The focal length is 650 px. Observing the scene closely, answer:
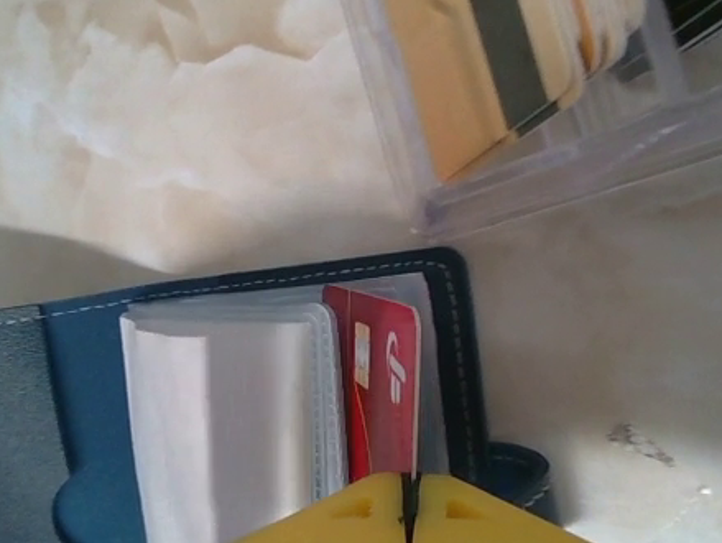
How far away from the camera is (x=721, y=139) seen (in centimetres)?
11.2

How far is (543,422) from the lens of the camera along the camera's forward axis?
129 millimetres

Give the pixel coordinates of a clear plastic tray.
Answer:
(573, 170)

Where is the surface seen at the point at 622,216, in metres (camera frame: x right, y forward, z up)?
(0.050, 0.120, 0.010)

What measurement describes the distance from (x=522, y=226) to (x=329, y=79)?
5.3 centimetres

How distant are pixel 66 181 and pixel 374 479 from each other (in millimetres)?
125

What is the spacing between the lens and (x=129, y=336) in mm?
147

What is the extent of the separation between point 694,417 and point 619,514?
0.025 m

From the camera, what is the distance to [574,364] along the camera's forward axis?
12.5cm

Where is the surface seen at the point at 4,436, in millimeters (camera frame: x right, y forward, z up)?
(-87, 164, -41)

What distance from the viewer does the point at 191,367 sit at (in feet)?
0.448

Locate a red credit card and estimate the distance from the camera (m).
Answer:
(384, 375), 0.101 m

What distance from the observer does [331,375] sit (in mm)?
123

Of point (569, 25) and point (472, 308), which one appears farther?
point (472, 308)

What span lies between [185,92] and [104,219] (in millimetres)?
39

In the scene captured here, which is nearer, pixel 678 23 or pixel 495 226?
pixel 678 23

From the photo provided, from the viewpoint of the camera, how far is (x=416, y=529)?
2.91 inches

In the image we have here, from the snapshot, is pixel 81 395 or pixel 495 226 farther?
pixel 81 395

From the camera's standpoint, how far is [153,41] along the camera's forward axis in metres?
0.158
